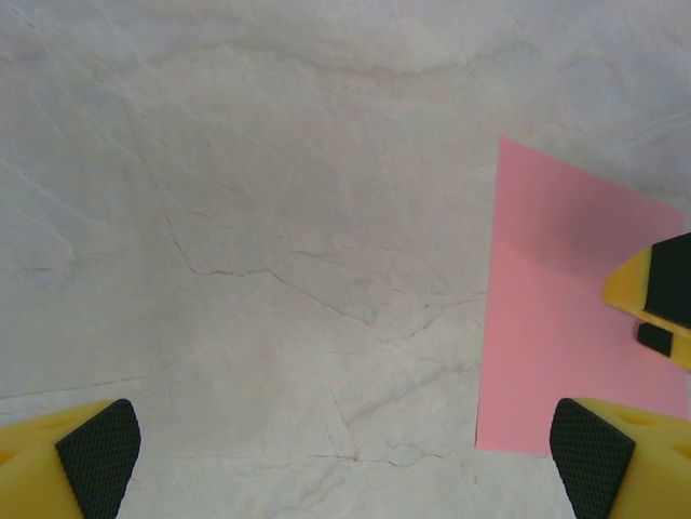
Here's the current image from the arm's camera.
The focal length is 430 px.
the depth at the spot at column 479, row 102, in m? about 0.277 meters
I'm wondering how far the spot at column 48, row 90 is from the spot at column 168, row 256. In m, please. about 0.087 meters
How much depth separates the spot at column 168, row 256 from the spot at column 418, row 496, in m? about 0.030 meters
Compute the norm of the vector from the spot at column 479, row 302 to the spot at column 171, row 38. In m, please. about 0.219 meters
Work out how far the spot at column 48, row 90 is from the camera's viewpoint. In m, please. about 0.181 meters
